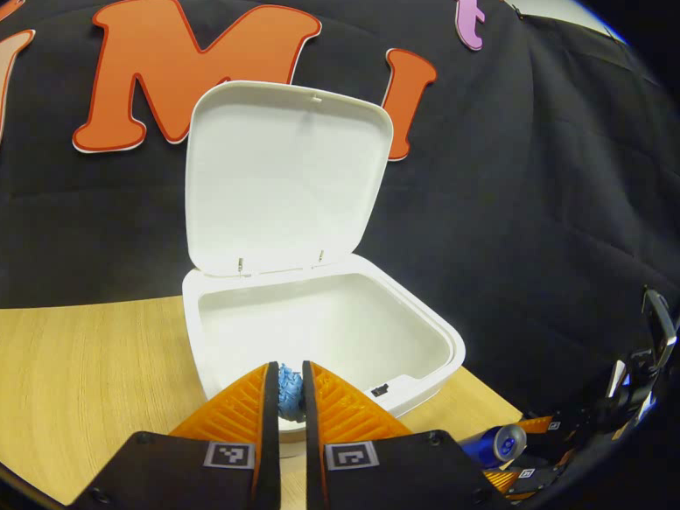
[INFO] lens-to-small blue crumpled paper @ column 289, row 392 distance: 11.8 centimetres
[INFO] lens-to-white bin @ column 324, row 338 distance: 38.5 centimetres
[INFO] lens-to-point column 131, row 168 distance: 33.8 centimetres
